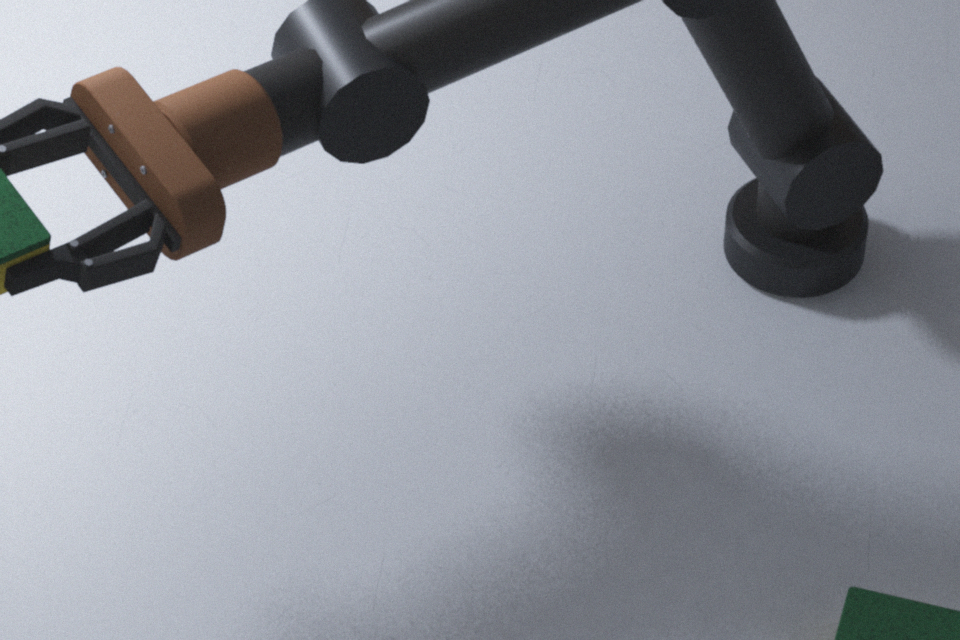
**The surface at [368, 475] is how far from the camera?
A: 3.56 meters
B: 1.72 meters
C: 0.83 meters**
B: 1.72 meters

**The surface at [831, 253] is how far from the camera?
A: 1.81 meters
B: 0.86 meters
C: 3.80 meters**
A: 1.81 meters

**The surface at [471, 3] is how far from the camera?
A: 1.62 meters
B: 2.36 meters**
A: 1.62 meters

